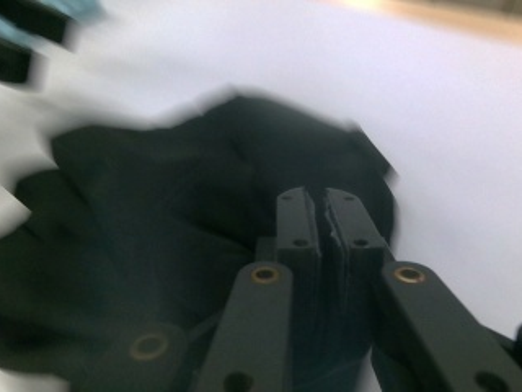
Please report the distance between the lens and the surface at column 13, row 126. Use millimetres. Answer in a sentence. The surface at column 13, row 126 has a depth from the camera of 299 millimetres.
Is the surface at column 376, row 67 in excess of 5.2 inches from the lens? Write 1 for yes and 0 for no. 1
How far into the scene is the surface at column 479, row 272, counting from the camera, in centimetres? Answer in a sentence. Looking through the camera, the surface at column 479, row 272 is about 17.4 centimetres away.
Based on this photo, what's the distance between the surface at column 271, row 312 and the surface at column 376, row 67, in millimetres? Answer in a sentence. The actual distance between the surface at column 271, row 312 and the surface at column 376, row 67 is close to 300 millimetres.
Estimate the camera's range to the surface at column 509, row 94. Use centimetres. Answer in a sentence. Relative to the camera, the surface at column 509, row 94 sits at a depth of 26.7 centimetres.
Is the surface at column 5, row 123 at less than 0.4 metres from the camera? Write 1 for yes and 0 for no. 1
